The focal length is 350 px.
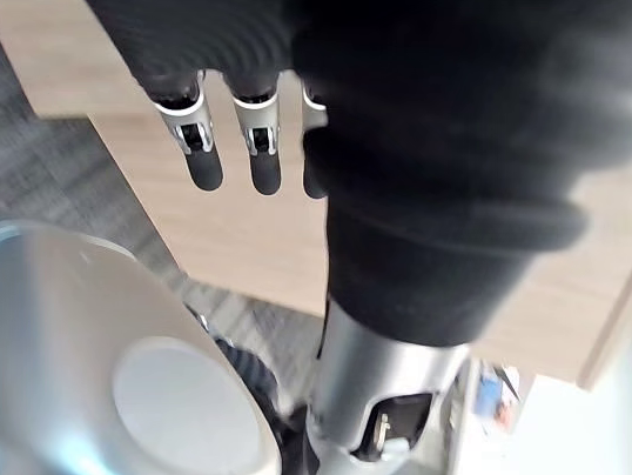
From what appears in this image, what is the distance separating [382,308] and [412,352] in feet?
0.036

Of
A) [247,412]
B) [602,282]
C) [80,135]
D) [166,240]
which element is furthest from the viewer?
[166,240]

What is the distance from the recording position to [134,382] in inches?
5.44

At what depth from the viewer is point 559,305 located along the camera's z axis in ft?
1.535

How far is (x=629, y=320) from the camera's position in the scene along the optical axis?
0.438 m

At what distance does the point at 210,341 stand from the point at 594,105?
0.608ft

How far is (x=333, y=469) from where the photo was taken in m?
0.093

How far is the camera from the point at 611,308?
17.17 inches

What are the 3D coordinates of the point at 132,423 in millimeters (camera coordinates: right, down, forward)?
(-67, 68, 125)

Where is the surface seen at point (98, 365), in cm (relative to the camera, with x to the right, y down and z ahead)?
(-8.7, 5.1, 13.7)

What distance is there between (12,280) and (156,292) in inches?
2.48

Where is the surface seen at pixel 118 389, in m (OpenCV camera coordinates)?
(-0.076, 0.059, 0.133)

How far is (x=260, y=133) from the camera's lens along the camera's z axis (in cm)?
16.0

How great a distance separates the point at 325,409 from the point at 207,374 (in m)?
0.095

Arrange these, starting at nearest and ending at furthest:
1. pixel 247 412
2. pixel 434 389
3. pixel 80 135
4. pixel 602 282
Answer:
1. pixel 434 389
2. pixel 247 412
3. pixel 602 282
4. pixel 80 135

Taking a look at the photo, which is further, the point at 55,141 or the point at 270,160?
the point at 55,141

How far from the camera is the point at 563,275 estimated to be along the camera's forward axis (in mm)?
441

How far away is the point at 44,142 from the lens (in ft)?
2.008

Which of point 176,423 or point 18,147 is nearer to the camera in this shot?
point 176,423

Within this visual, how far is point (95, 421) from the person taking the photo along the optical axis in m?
0.121

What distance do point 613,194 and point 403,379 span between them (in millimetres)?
410

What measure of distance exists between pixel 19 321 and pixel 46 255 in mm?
38

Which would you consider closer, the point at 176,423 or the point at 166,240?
the point at 176,423
